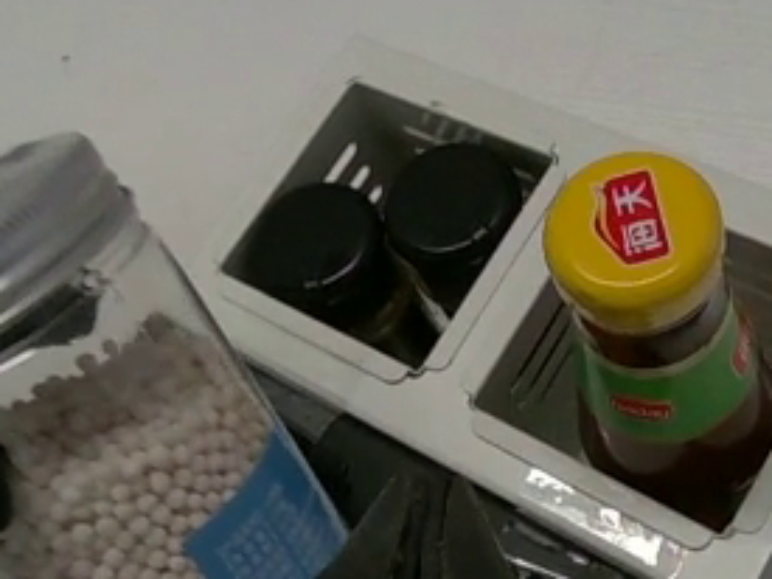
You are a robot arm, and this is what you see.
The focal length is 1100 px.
I'm about to grab the dark black-lidded jar seen at x=318, y=254. How wide is it in centimeters? Digits only.
3.4

Camera-to-dark black-lidded jar seen at x=318, y=254 range in centimeters? Digits only.
31.8

What is the maximum extent of the dark black-lidded jar seen at x=318, y=254 in centimeters? Digits only.
5.0

